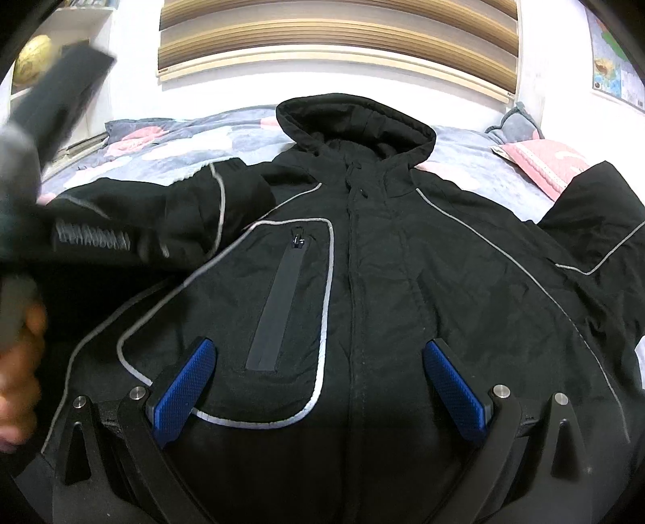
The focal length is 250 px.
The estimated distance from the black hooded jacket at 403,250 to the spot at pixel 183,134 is 30.2 inches.
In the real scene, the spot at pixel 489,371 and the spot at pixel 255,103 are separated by 37.3 inches, point to point.
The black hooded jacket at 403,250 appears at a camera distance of 7.1 inches.
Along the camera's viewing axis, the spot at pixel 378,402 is 3.6 inches out.
